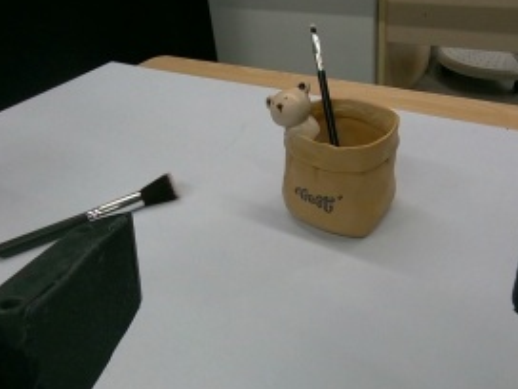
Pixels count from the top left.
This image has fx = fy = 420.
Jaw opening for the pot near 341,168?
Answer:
2.9 inches
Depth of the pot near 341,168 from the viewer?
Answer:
10.3 inches
